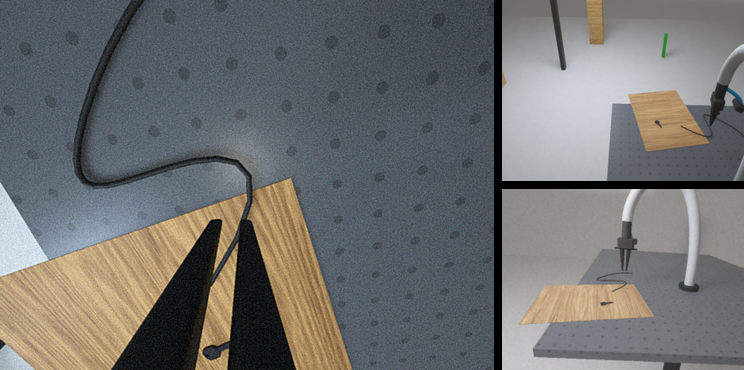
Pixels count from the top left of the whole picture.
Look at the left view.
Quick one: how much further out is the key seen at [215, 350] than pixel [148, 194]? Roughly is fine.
Around 66 millimetres.
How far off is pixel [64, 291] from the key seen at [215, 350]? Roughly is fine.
Around 185 millimetres.
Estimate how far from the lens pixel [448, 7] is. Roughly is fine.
Around 145 millimetres.
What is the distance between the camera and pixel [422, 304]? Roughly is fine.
Around 238 millimetres.
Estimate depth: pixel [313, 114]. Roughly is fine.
Around 170 millimetres.
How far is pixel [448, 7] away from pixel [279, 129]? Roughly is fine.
Around 135 millimetres.
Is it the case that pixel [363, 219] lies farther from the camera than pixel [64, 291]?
Nope.
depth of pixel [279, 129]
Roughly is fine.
Around 174 millimetres.
